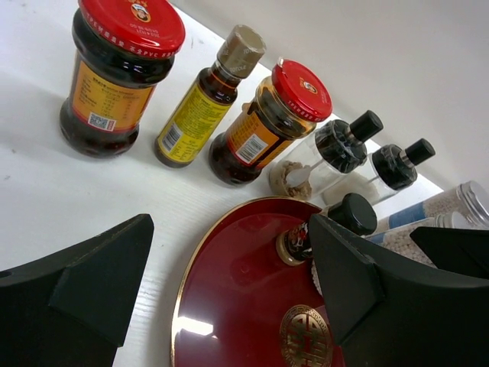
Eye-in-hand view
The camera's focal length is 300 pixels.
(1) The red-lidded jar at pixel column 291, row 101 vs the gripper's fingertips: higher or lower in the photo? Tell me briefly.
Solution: In the photo, the red-lidded jar at pixel column 291, row 101 appears higher than the gripper's fingertips.
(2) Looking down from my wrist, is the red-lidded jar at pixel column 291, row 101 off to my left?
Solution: no
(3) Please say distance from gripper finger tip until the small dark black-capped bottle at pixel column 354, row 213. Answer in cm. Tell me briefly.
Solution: 15.0 centimetres, roughly.
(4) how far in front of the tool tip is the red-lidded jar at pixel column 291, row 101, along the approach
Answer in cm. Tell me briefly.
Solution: 12.6 centimetres.
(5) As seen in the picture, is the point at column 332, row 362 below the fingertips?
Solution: Yes.
